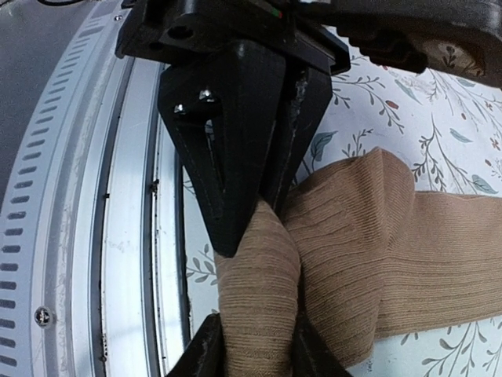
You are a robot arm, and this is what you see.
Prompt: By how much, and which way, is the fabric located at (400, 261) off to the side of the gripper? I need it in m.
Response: 0.07 to the right

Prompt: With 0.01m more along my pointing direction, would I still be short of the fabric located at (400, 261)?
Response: Yep

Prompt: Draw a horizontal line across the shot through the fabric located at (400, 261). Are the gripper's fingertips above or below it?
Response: Below

